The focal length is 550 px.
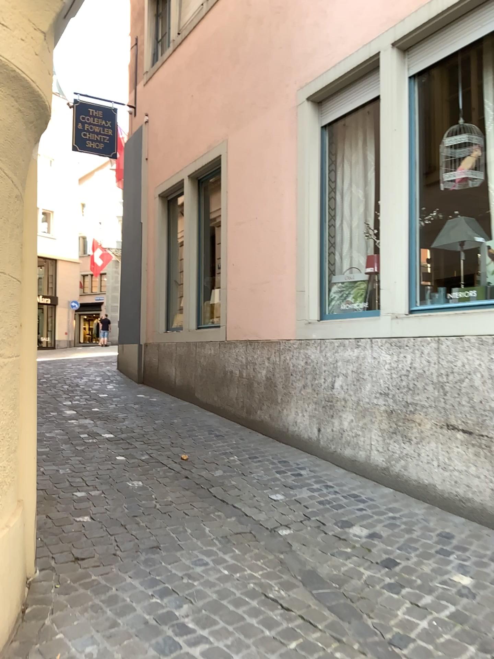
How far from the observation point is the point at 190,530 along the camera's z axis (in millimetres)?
3051

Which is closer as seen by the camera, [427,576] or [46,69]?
[46,69]

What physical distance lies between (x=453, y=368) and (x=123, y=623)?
2.42m

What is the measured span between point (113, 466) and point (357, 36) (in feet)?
12.3

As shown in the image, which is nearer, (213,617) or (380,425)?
(213,617)

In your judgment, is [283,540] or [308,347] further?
[308,347]

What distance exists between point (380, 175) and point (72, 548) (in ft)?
10.7

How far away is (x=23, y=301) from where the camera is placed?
7.85 feet

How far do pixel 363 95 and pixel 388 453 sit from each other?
2.78 metres

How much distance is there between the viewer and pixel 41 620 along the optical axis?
2135mm

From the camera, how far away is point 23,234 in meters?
2.31

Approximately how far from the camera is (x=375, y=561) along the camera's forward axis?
279cm

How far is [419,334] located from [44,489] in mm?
2689

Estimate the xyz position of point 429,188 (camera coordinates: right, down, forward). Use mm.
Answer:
(1364, -1048, 4129)

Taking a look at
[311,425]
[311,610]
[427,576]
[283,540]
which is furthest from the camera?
[311,425]

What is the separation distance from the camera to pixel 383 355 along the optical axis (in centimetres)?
405

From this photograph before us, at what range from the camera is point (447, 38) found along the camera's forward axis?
12.7 feet

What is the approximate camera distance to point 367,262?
4.43 meters

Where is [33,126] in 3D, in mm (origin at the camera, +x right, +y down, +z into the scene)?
(-802, -752, 2055)

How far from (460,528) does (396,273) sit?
1.79m

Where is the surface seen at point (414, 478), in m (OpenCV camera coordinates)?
(1.12, 1.02, 3.72)

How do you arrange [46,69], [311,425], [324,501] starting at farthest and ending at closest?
[311,425], [324,501], [46,69]

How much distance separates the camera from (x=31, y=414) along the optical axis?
2.44 m
